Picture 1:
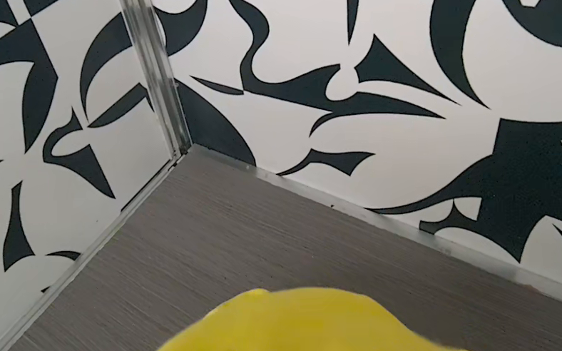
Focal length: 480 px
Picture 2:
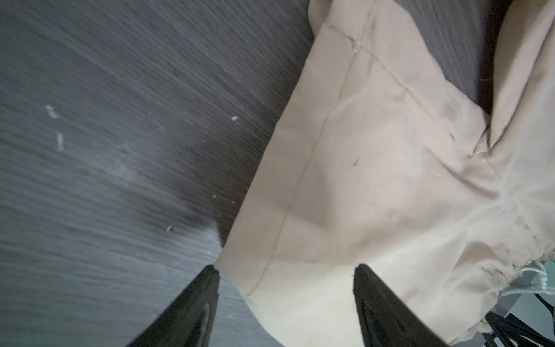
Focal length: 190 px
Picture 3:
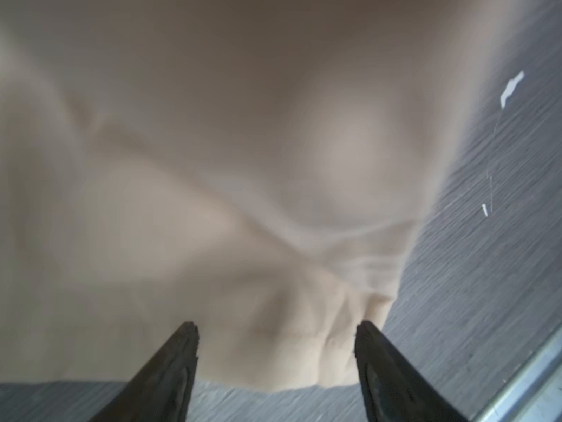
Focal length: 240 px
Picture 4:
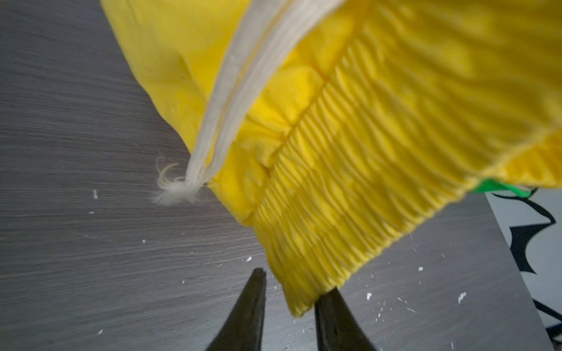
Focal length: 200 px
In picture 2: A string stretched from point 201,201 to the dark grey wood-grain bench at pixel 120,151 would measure 42 mm.
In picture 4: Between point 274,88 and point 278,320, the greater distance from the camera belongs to point 278,320.
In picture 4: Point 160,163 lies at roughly 238 mm from the camera.
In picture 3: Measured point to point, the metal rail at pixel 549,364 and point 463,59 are 211 mm apart.
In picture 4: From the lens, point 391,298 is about 313 mm away.
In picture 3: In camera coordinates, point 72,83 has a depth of 119 mm.
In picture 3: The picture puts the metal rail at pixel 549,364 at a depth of 176 mm.
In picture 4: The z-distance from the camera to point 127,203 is 211 mm.
